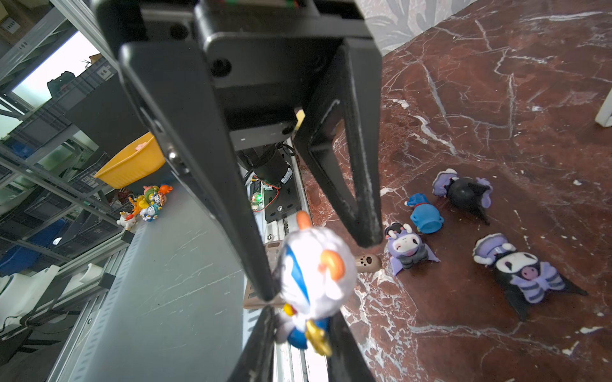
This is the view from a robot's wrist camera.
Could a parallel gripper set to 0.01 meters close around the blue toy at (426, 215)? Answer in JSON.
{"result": false}
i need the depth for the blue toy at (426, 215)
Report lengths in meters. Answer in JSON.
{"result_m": 0.252}
